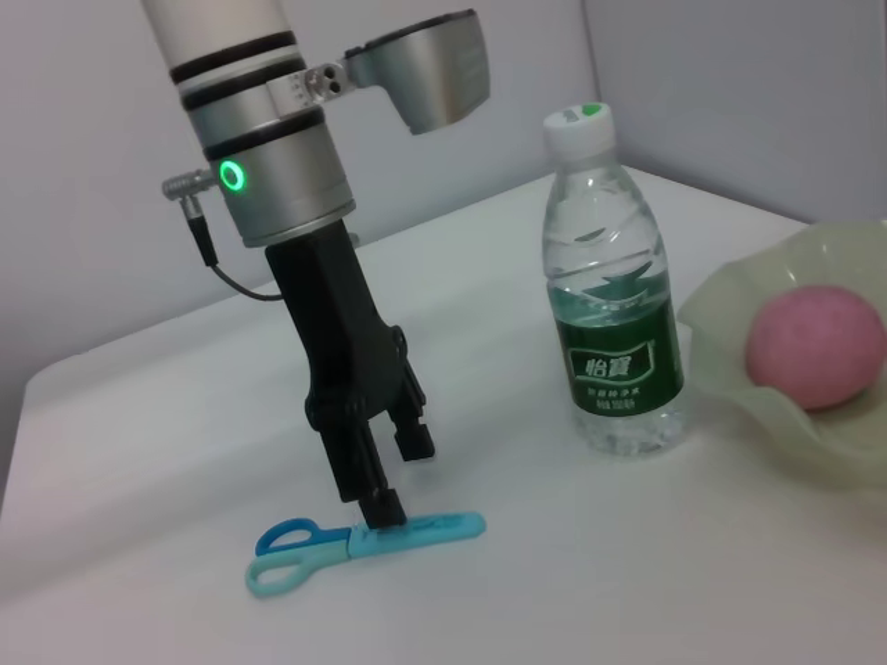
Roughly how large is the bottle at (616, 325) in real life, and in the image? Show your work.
Physical size ≈ 17.7 cm
Edge pixels: (577, 105), (639, 455)
Size in pixels = √((639 - 577)² + (455 - 105)²) = 355 px
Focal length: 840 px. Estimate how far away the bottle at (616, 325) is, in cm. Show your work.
Depth = focal length × physical size / size in pixels = 840 × 17.7 / 355 = 41.9 cm
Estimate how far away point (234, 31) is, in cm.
32.7
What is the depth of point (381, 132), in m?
0.821
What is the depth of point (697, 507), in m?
0.395
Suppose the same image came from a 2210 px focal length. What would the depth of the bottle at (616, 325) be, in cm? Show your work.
Depth = focal length × physical size / size in pixels = 2210 × 17.7 / 355 = 110.2 cm
